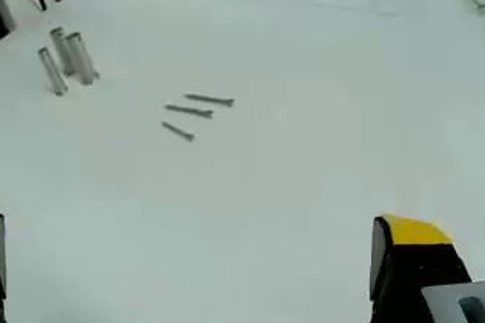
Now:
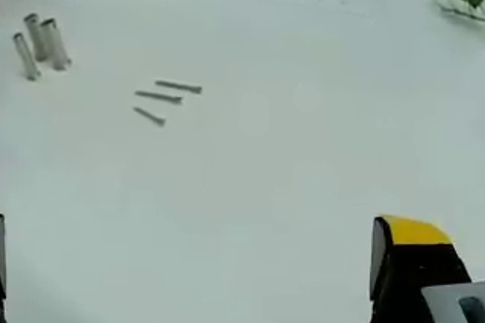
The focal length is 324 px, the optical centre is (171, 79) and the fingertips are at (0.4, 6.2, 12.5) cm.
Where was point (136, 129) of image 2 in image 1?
[164, 143]
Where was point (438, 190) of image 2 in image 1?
[469, 193]
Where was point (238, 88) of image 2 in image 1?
[268, 98]
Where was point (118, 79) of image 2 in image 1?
[147, 92]
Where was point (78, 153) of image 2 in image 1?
[103, 168]
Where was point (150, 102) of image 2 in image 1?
[180, 116]
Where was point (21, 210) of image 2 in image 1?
[44, 219]
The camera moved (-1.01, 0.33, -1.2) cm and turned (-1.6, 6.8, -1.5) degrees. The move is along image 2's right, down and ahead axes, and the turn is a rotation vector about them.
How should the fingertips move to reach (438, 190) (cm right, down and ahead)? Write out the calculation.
Same point in image 1: (469, 193)
Lens distortion: too large to triangulate
Depth ≈ 18.3 cm
Right of the camera ≈ 21.7 cm
Down from the camera ≈ 8.9 cm
From the fingertips = (right, down, depth) − fingertips = (21.7, 8.9, 18.3) − (0.4, 6.2, 12.5) = (21.3, 2.7, 5.8) cm
Between the fingers? no
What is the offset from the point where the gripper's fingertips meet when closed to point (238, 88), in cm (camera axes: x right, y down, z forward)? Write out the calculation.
Same point in image 1: (268, 98)
Lens distortion: too large to triangulate
Depth ≈ 32.4 cm
Right of the camera ≈ 6.9 cm
Down from the camera ≈ 0.9 cm
From the fingertips = (right, down, depth) − fingertips = (6.9, 0.9, 32.4) − (0.4, 6.2, 12.5) = (6.5, -5.3, 19.9) cm
Between the fingers? no
